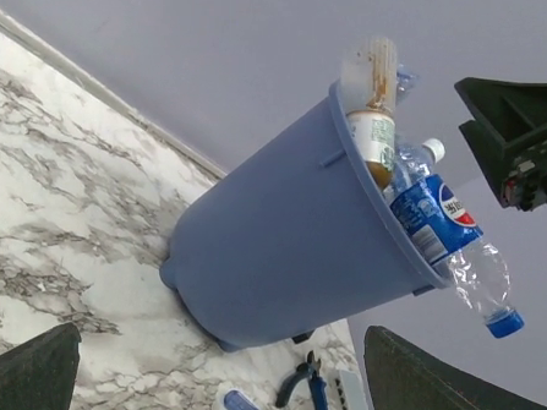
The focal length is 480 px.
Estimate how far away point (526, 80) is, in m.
0.745
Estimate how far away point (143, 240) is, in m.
0.575
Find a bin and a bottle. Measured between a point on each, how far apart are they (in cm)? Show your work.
Bin: pixel (291, 246), depth ≈ 46.8 cm
Bottle: pixel (436, 220), depth ≈ 40.9 cm
Gap in the image plane ≈ 11.9 cm
Depth gap = 46.8 − 40.9 = 5.9 cm
Distance = √(gap in the image plane² + depth gap²) = √(11.9² + 5.9²) = 13.3 cm
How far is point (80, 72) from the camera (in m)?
0.621
